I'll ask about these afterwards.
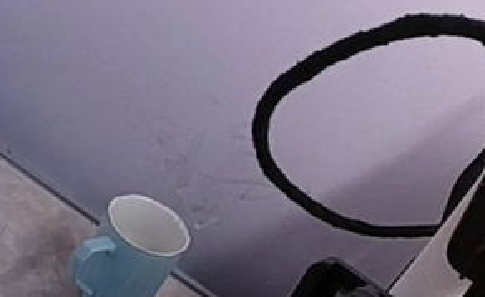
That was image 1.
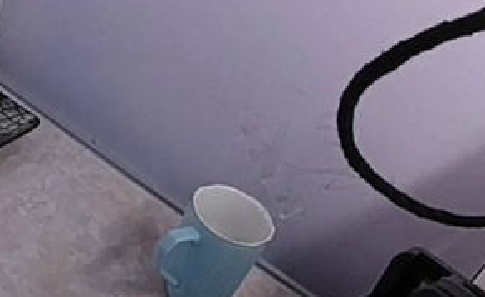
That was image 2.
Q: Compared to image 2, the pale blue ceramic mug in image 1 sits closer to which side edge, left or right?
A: Left.
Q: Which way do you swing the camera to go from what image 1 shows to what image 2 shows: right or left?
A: Left.
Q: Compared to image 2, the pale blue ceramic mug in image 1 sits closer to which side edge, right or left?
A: Left.
